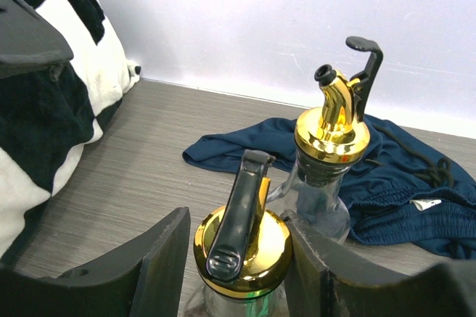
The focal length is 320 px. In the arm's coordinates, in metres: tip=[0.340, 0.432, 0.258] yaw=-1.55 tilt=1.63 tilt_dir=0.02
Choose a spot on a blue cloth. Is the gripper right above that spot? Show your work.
Blue cloth: at (466, 228)
Where the gripper would land: below the image
Error right in the image ~ 0.276 m
Error up in the image ~ 0.117 m
Image right, in the arm's axes = (cos(yaw), sin(yaw)) = (cos(-1.55), sin(-1.55)) = (0.021, -1.000)
Image up, in the arm's axes = (-sin(yaw), cos(yaw)) = (1.000, 0.021)
Move = error right * image right + error up * image up = 0.276 * (0.021, -1.000) + 0.117 * (1.000, 0.021) = (0.123, -0.274) m
New position = tip + move = (0.340, 0.432) + (0.123, -0.274) = (0.463, 0.158) m
Length of the move = sqrt(0.123**2 + (-0.274)**2) = 0.300 m
Lined up (within 0.02 m)? 0.300 >= 0.02, so no
